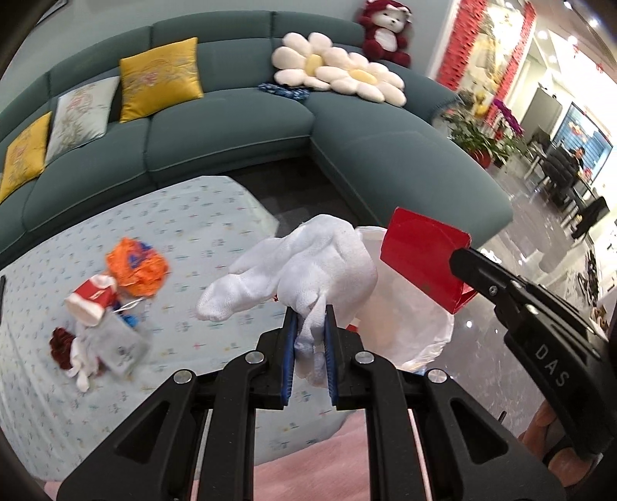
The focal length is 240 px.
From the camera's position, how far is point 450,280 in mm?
139

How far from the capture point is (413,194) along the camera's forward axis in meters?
0.63

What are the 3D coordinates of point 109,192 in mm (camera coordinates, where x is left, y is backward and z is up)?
(742, -629, 216)

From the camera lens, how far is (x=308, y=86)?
106.6 cm

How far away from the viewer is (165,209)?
425 mm

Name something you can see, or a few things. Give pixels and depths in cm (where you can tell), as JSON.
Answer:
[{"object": "teal sectional sofa", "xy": [239, 127], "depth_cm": 79.0}, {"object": "crumpled orange wrapper", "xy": [137, 266], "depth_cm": 33.5}, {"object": "pale patterned cloth", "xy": [185, 216], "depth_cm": 42.1}, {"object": "white cloth glove", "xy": [301, 266], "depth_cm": 11.9}, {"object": "red-and-white paper cup", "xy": [91, 301]}, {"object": "grey pouch", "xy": [116, 343], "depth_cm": 23.5}]

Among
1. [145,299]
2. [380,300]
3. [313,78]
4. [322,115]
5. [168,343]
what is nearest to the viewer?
[168,343]

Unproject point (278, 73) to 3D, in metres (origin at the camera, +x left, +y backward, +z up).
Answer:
(0.174, -1.049, 0.992)

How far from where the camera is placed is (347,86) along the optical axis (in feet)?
3.38

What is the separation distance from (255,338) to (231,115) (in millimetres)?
844

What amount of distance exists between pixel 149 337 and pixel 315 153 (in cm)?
88.6

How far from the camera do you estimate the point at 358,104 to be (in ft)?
3.16

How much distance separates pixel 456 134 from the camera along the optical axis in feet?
4.42

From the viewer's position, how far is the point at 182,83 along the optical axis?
0.78m

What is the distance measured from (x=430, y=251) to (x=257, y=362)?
136mm

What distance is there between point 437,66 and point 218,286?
76.62 inches

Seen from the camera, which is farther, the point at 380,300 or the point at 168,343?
the point at 380,300

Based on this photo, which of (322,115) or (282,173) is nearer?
(322,115)
